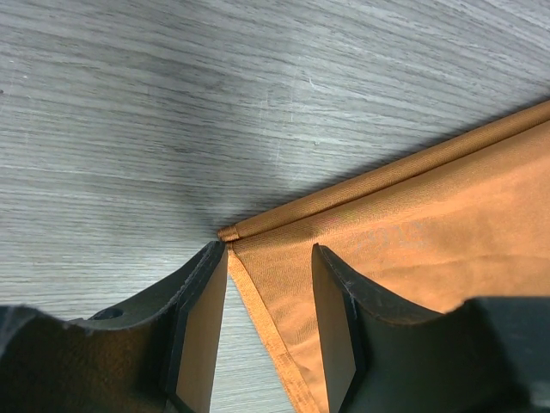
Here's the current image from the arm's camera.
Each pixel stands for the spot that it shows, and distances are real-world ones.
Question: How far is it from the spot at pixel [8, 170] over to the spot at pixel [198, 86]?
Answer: 7.1 centimetres

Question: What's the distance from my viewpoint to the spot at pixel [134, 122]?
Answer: 11.7 centimetres

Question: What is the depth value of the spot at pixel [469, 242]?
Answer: 20.8 centimetres

